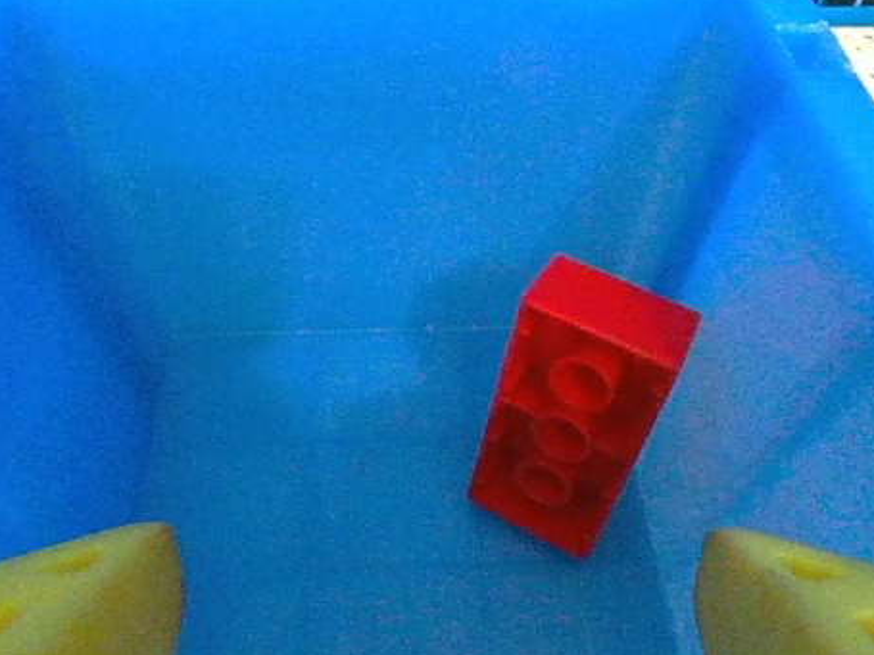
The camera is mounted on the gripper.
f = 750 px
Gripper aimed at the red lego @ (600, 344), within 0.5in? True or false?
False.
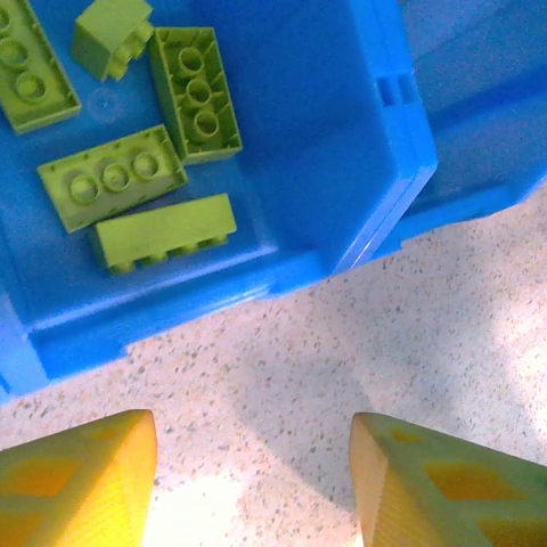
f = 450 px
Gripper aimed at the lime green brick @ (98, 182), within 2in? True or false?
False.
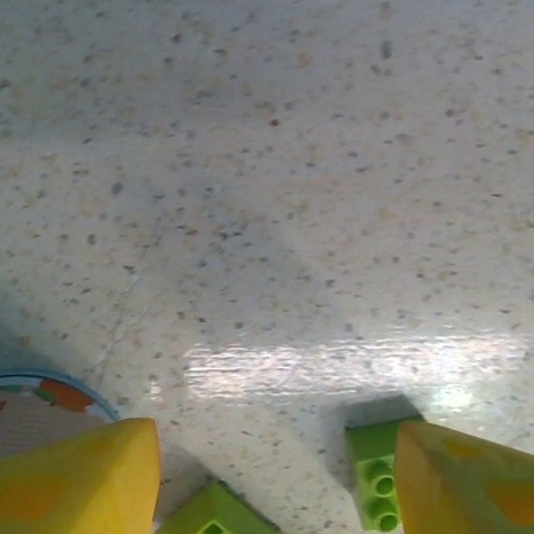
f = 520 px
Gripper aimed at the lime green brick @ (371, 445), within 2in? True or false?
False.
